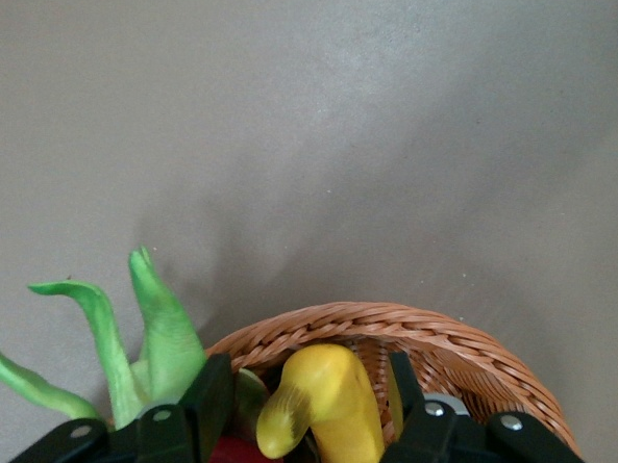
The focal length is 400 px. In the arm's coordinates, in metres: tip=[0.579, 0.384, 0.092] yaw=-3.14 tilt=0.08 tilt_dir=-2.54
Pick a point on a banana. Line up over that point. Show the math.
Banana: pixel (325, 393)
Spot straight below the gripper: (309, 358)
Error right in the picture ≈ 0.007 m
Error up in the picture ≈ -0.014 m
Picture right, in the arm's axes = (cos(yaw), sin(yaw)) = (cos(-3.14), sin(-3.14)) = (-1.000, -0.002)
Picture up, in the arm's axes = (-sin(yaw), cos(yaw)) = (0.002, -1.000)
Move = error right × picture right + error up × picture up = 0.007 × (-1.000, -0.002) + (-0.014) × (0.002, -1.000) = (-0.007, 0.014) m
Goal = tip + move = (0.579, 0.384) + (-0.007, 0.014) = (0.572, 0.398) m
Length of the move = √((-0.007)² + 0.014²) = 0.016 m
Already lined up (within 0.02 m)? 0.016 < 0.02, so yes
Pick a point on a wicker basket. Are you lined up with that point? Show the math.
Wicker basket: pixel (456, 361)
Spot straight below the gripper: (309, 358)
Error right in the picture ≈ 0.080 m
Error up in the picture ≈ -0.020 m
Picture right, in the arm's axes = (cos(yaw), sin(yaw)) = (cos(-3.14), sin(-3.14)) = (-1.000, -0.002)
Picture up, in the arm's axes = (-sin(yaw), cos(yaw)) = (0.002, -1.000)
Move = error right × picture right + error up × picture up = 0.080 × (-1.000, -0.002) + (-0.020) × (0.002, -1.000) = (-0.080, 0.020) m
Goal = tip + move = (0.579, 0.384) + (-0.080, 0.020) = (0.499, 0.404) m
Length of the move = √((-0.080)² + 0.020²) = 0.082 m
Lined up (within 0.02 m)? 0.082 ≥ 0.02, so no
